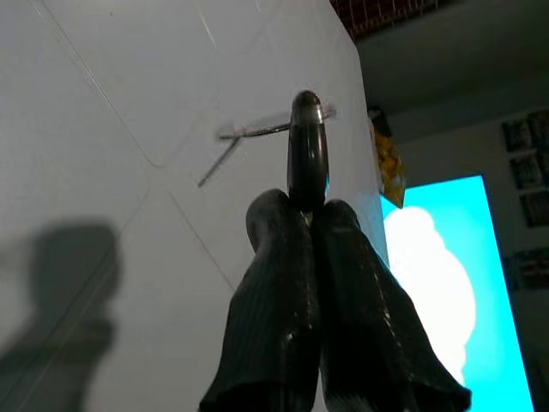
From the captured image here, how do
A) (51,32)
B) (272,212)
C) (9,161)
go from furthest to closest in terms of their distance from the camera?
(51,32), (9,161), (272,212)

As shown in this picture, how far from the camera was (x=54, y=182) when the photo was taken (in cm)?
12.5

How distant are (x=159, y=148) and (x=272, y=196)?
0.102m

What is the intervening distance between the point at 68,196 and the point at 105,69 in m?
0.062

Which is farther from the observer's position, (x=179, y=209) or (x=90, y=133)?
(x=179, y=209)

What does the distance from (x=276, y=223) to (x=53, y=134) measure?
0.099 m

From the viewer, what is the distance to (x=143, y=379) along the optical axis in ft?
0.468

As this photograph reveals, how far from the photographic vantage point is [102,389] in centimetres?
12.7

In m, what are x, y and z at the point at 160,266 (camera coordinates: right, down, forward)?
(-0.053, 0.031, 0.161)

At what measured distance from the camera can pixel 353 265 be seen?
0.066m

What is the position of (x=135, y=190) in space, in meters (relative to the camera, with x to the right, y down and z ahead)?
(-0.063, -0.004, 0.157)

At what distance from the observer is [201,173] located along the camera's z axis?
20.2 cm

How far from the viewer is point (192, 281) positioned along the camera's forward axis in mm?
179

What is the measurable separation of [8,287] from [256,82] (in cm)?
22.8

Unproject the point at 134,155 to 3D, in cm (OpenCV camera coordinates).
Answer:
(-6.5, -2.1, 16.0)

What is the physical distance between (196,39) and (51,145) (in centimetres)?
12.9

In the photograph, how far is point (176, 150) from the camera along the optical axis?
0.609 ft

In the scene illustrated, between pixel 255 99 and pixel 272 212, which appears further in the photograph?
pixel 255 99

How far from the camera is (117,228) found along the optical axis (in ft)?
0.474

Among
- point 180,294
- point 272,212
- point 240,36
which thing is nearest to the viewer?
point 272,212

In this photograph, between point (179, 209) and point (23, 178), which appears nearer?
point (23, 178)

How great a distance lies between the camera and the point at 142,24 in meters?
0.178

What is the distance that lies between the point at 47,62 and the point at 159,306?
11.0cm
